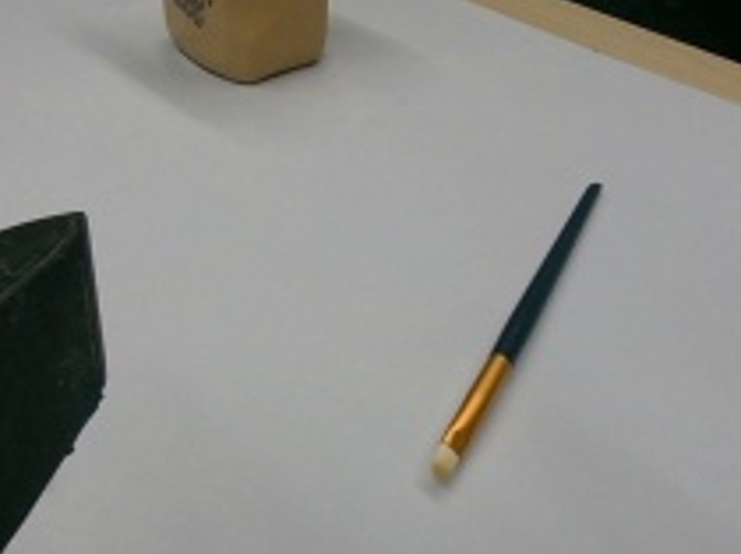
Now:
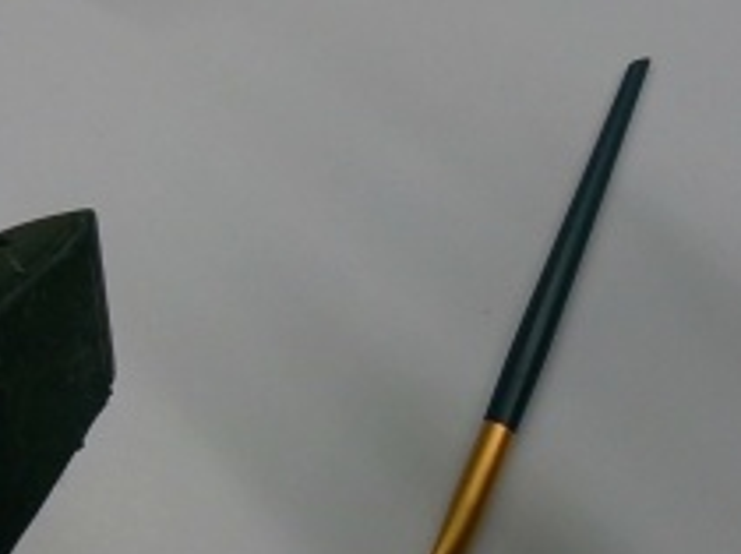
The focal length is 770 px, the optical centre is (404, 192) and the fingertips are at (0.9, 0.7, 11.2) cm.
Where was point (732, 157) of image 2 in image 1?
[663, 239]
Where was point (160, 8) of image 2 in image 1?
[261, 138]
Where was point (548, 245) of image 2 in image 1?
[533, 272]
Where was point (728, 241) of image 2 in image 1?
[664, 282]
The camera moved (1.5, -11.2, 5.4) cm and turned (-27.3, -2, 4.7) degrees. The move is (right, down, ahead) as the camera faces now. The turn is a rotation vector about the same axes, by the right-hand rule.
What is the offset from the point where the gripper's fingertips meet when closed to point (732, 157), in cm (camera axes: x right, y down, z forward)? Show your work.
Match in image 1: (663, 239)
Lens distortion: small
Without the rotation = (663, 239) rotated by (27.3, 2, -4.7) degrees = (708, -176)
Disparity in y = -176 - 157 = -333 px
Pixels from centre = -176 - 192 = -368 px
Depth = (focal length * move down - pixels from centre * move ahead) / disparity = (770 * (-11.2) - (-368) * 5.4) / (-333) = (-8624 - (-1987.2)) / (-333) = -6636.8 / (-333) = 19.9 cm
Right of the camera = (x - centre x) * depth / focal length = (732 - 404) * 19.9 / 770 = 8.5 cm
Down from the camera = (y - centre y) * depth / focal length = (157 - 192) * 19.9 / 770 = -0.9 cm
Offset = (right, down, depth) - fingertips = (8.5, -0.9, 19.9) - (0.9, 0.7, 11.2) = (7.6, -1.6, 8.7) cm
If I closed now, would that point be between the fingertips? no
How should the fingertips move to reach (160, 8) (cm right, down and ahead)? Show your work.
Match in image 1: (261, 138)
Lens distortion: small
Without the rotation = (261, 138) rotated by (27.3, 2, -4.7) degrees = (247, -260)
Disparity in y = -260 - 8 = -268 px
Pixels from centre = -260 - 192 = -452 px
Depth = (focal length * move down - pixels from centre * move ahead) / disparity = (770 * (-11.2) - (-452) * 5.4) / (-268) = (-8624 - (-2440.8)) / (-268) = -6183.2 / (-268) = 23.1 cm
Right of the camera = (x - centre x) * depth / focal length = (160 - 404) * 23.1 / 770 = -7.3 cm
Down from the camera = (y - centre y) * depth / focal length = (8 - 192) * 23.1 / 770 = -5.5 cm
Offset = (right, down, depth) - fingertips = (-7.3, -5.5, 23.1) - (0.9, 0.7, 11.2) = (-8.2, -6.2, 11.9) cm
If I closed now, would that point be between the fingertips? no
